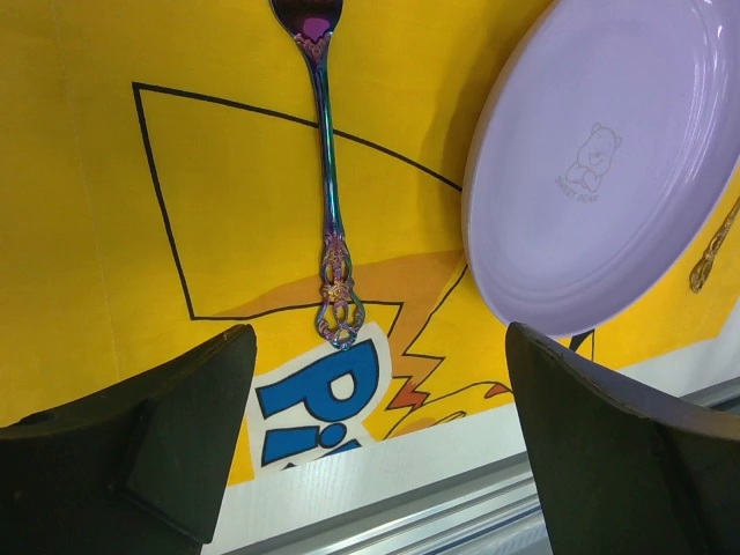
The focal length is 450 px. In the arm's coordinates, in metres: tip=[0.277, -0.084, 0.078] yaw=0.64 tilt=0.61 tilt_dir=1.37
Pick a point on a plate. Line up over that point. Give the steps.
Plate: at (605, 150)
Going straight down, the gripper lands at: (315, 264)
Error right in the image: about 0.167 m
Error up in the image: about 0.032 m
Image right, in the arm's axes = (cos(yaw), sin(yaw)) = (cos(0.64), sin(0.64)) = (0.802, 0.597)
Image up, in the arm's axes = (-sin(yaw), cos(yaw)) = (-0.597, 0.802)
Move = error right * image right + error up * image up = 0.167 * (0.802, 0.597) + 0.032 * (-0.597, 0.802) = (0.115, 0.125) m
Goal = tip + move = (0.277, -0.084) + (0.115, 0.125) = (0.392, 0.041) m
Length of the move = sqrt(0.115^2 + 0.125^2) = 0.170 m
Already lined up (within 0.02 m)? 0.170 >= 0.02, so no
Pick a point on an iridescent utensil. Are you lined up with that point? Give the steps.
Iridescent utensil: at (309, 20)
Going straight down, the gripper lands at: (315, 264)
Error right in the image: about 0.003 m
Error up in the image: about 0.093 m
Image right, in the arm's axes = (cos(yaw), sin(yaw)) = (cos(0.64), sin(0.64)) = (0.802, 0.597)
Image up, in the arm's axes = (-sin(yaw), cos(yaw)) = (-0.597, 0.802)
Move = error right * image right + error up * image up = 0.003 * (0.802, 0.597) + 0.093 * (-0.597, 0.802) = (-0.053, 0.076) m
Goal = tip + move = (0.277, -0.084) + (-0.053, 0.076) = (0.224, -0.008) m
Length of the move = sqrt((-0.053)^2 + 0.076^2) = 0.093 m
Lined up (within 0.02 m)? 0.093 >= 0.02, so no
